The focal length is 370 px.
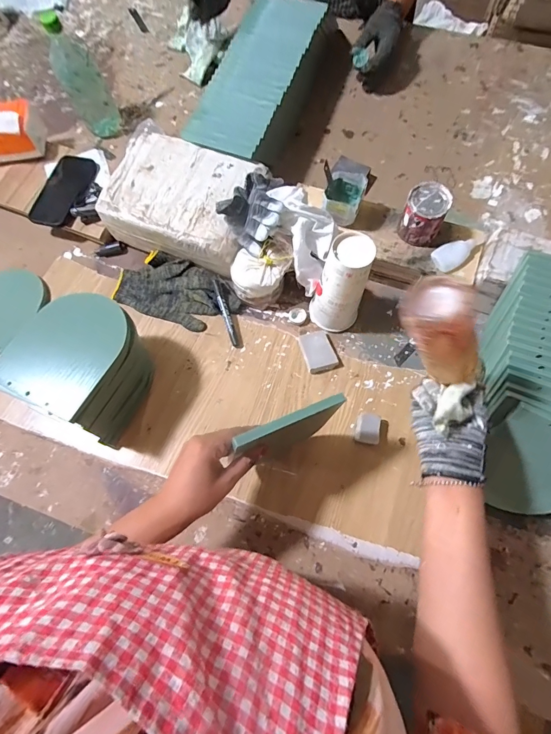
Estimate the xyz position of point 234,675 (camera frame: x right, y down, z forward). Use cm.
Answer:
(-2.0, 15.3, 18.2)

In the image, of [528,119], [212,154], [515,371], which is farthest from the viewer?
[528,119]

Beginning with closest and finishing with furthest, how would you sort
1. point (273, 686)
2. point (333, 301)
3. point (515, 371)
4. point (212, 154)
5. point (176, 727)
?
point (176, 727) → point (273, 686) → point (515, 371) → point (333, 301) → point (212, 154)

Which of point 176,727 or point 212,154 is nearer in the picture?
point 176,727

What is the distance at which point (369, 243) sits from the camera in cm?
51.7

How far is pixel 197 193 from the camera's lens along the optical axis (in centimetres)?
64.0

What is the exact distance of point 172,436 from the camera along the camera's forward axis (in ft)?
1.94

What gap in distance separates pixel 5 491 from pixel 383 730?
0.61 meters

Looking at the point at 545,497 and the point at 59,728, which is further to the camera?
the point at 545,497

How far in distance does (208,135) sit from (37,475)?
63.9 centimetres

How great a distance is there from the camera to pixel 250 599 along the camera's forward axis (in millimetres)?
225

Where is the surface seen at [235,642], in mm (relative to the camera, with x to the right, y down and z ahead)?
(-21, 148, 196)

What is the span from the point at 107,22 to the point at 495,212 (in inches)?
40.96

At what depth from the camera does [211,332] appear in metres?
0.67

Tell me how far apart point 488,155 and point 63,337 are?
0.87 metres

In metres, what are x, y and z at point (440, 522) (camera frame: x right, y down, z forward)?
(0.169, 0.159, 0.373)

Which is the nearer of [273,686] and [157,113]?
[273,686]

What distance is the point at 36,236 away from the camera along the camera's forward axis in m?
0.75

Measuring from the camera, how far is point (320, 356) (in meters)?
0.62

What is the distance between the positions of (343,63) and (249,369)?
2.463 feet

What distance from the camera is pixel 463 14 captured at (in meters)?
1.71

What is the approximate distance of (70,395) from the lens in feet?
1.56

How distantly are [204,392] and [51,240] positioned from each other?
0.48 m
